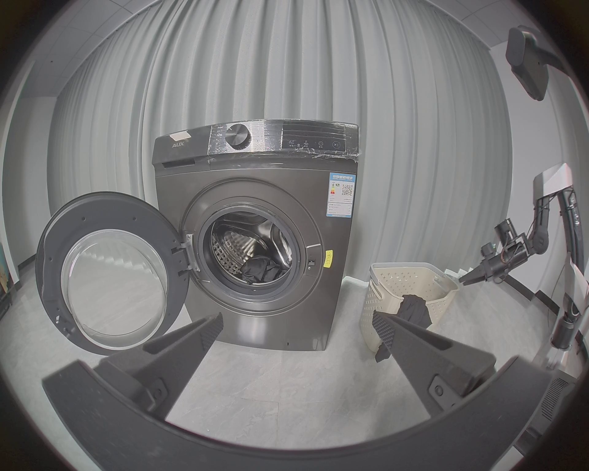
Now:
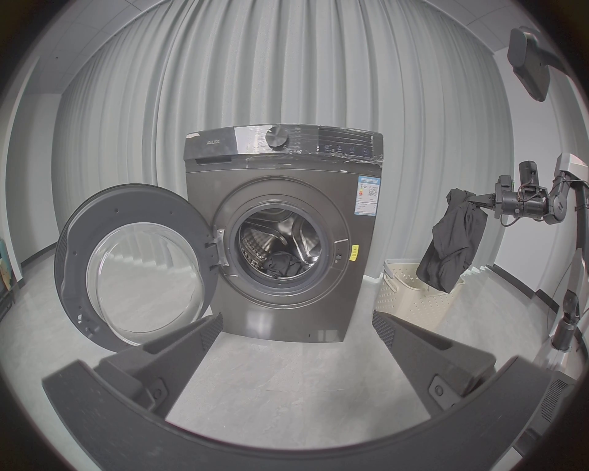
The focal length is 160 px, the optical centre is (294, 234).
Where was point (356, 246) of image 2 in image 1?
[330, 252]
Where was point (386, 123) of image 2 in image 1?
[374, 118]
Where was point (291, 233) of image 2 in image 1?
[270, 236]
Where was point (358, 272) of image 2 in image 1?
[335, 279]
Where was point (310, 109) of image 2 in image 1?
[294, 106]
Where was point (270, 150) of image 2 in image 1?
[231, 149]
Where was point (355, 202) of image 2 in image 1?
[326, 203]
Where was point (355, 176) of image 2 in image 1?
[325, 174]
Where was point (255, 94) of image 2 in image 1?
[237, 93]
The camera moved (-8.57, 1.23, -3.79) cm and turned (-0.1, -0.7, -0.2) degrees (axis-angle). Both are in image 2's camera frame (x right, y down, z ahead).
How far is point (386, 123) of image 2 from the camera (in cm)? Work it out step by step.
Same point in image 1: (374, 118)
Lens distortion: too large to triangulate
Estimated depth ≈ 81.3 cm
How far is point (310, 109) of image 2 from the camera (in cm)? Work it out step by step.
Same point in image 1: (294, 106)
Lens distortion: too large to triangulate
Estimated depth ≈ 80.7 cm
